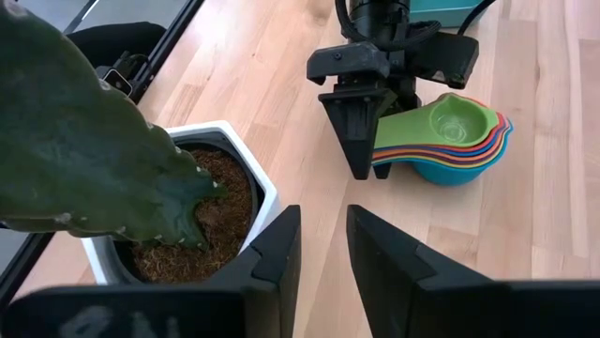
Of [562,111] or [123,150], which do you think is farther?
[562,111]

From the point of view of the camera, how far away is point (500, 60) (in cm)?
38.7

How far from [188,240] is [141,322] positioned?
163mm

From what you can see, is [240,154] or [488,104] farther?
[488,104]

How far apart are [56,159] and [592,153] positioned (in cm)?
45.2

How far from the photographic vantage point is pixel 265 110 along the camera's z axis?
40.4 centimetres

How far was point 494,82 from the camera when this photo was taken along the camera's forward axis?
1.225 feet

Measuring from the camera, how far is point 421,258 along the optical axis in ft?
0.21

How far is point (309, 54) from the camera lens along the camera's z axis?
0.44m

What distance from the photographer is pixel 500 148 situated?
26.7cm

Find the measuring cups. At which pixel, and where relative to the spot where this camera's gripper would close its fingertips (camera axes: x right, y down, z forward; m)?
(448, 141), offset (0.126, -0.042, 0.165)

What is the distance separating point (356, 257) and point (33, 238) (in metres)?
0.44

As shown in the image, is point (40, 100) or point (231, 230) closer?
point (40, 100)

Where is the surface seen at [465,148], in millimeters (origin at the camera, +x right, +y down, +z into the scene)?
(151, -16, 271)

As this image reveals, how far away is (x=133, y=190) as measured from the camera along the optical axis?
0.14 m

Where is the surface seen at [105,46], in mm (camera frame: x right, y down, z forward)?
(-447, -277, 684)

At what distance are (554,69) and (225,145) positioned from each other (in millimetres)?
414

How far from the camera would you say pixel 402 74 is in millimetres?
275
